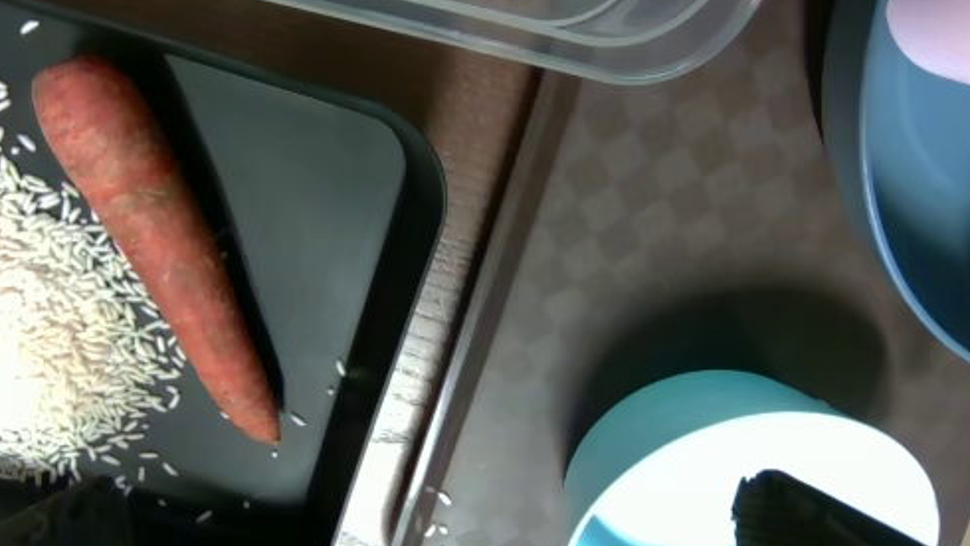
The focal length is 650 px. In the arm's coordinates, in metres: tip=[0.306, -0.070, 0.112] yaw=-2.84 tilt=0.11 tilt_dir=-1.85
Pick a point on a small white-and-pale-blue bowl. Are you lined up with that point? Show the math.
Small white-and-pale-blue bowl: at (715, 426)
Spot straight below the gripper: (404, 263)
Error right in the picture ≈ 0.086 m
Error up in the picture ≈ -0.036 m
Picture right, in the arm's axes = (cos(yaw), sin(yaw)) = (cos(-2.84), sin(-2.84)) = (-0.955, -0.297)
Picture up, in the arm's axes = (-sin(yaw), cos(yaw)) = (0.297, -0.955)
Move = error right · picture right + error up · picture up = 0.086 · (-0.955, -0.297) + (-0.036) · (0.297, -0.955) = (-0.093, 0.009) m
New position = tip + move = (0.306, -0.070) + (-0.093, 0.009) = (0.213, -0.061) m
Distance to move = √((-0.093)² + 0.009²) = 0.093 m
Lined up (within 0.02 m)? 0.093 ≥ 0.02, so no
